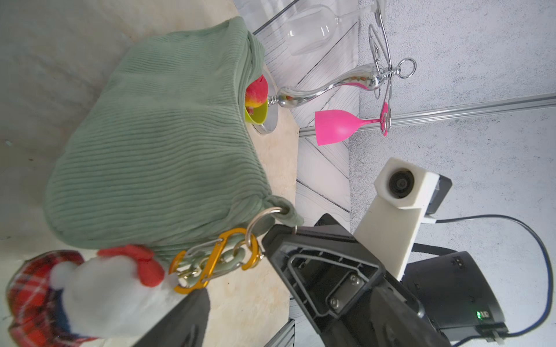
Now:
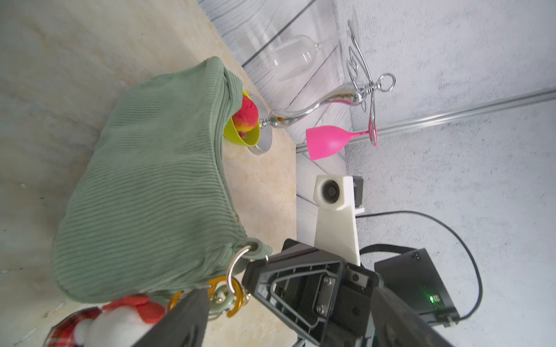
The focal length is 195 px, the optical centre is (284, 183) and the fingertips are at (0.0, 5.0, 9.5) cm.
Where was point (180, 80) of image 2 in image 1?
[197, 39]
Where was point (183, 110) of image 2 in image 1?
[202, 67]
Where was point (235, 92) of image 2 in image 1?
[258, 57]
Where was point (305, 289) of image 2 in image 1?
[325, 274]
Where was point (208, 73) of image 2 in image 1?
[230, 32]
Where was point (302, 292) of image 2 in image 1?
[321, 276]
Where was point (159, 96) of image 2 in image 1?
[175, 51]
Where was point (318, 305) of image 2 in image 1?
[333, 298]
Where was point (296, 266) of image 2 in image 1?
[324, 250]
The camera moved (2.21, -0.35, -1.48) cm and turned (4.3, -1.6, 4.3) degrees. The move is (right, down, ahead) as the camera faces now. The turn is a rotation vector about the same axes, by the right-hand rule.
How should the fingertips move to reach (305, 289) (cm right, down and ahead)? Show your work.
Match in image 1: (325, 274)
Lens distortion: small
Without the rotation = (325, 274) rotated by (-4.3, 1.6, -4.3) degrees = (340, 289)
Parallax in x = 340 − 305 = 35 px
Pixels from centre = 340 − 284 = 56 px
Depth = (focal length × move right − pixels from centre × move ahead) / parallax = (195 × 2.21 − 56 × (-1.48)) / 35 = (430.95 − (-82.88)) / 35 = 513.83 / 35 = 14.7 cm
Right of the camera ≈ 1.6 cm
Down from the camera ≈ 7.4 cm
Offset = (right, down, depth) − fingertips = (1.6, 7.4, 14.7) − (0.0, 5.0, 9.5) = (1.6, 2.4, 5.2) cm
Is that point where the fingertips would close? no
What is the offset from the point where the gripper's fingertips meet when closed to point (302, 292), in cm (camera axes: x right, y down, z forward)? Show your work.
Match in image 1: (321, 276)
Lens distortion: small
Without the rotation = (321, 276) rotated by (-4.3, 1.6, -4.3) degrees = (336, 292)
Parallax in x = 336 − 302 = 34 px
Pixels from centre = 336 − 284 = 52 px
Depth = (focal length × move right − pixels from centre × move ahead) / parallax = (195 × 2.21 − 52 × (-1.48)) / 34 = (430.95 − (-76.96)) / 34 = 507.91 / 34 = 14.9 cm
Right of the camera ≈ 1.4 cm
Down from the camera ≈ 7.8 cm
Offset = (right, down, depth) − fingertips = (1.4, 7.8, 14.9) − (0.0, 5.0, 9.5) = (1.4, 2.8, 5.4) cm
Is that point where the fingertips would close? no
